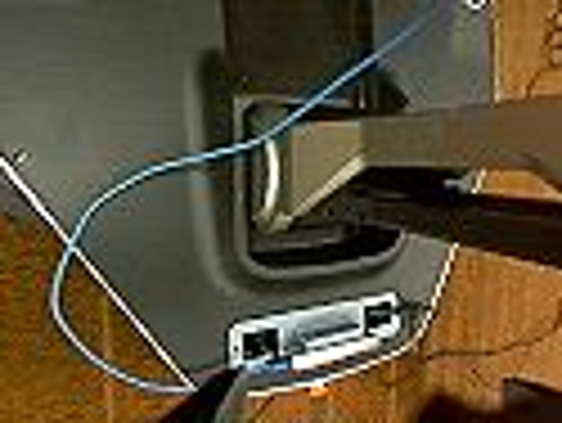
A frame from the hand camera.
Prompt: In this picture, how far from the camera is pixel (159,20)?
(A) 0.39 metres
(B) 0.80 metres
Response: A

Prompt: Could you tell me how far apart pixel (51,65) and pixel (321,240) really are?
(A) 0.32 metres
(B) 0.15 metres
(C) 0.70 metres
Response: A

Prompt: If I'm looking through this camera, how far away is pixel (6,380)?
(A) 0.65 metres
(B) 0.30 metres
Response: A

Prompt: Estimate, in the real 3D scene, the distance from pixel (6,380) to pixel (200,51).
(A) 0.59 metres
(B) 3.63 metres
(C) 1.08 metres
(D) 1.98 metres
Response: A

Prompt: Could you estimate how far pixel (200,51) is from the camera?
(A) 0.40 metres
(B) 0.19 metres
(C) 0.09 metres
(D) 0.84 metres
Response: A

Prompt: Which is closer to the camera if you compare pixel (51,65) and pixel (321,240)?
(A) pixel (51,65)
(B) pixel (321,240)
Response: A

Prompt: How far is pixel (159,20) away from pixel (150,222)?
(A) 0.43 metres
(B) 0.19 metres
(C) 0.29 metres
Response: B

Prompt: What's the camera depth reading for pixel (114,173)?
(A) 0.37 metres
(B) 0.54 metres
Response: A

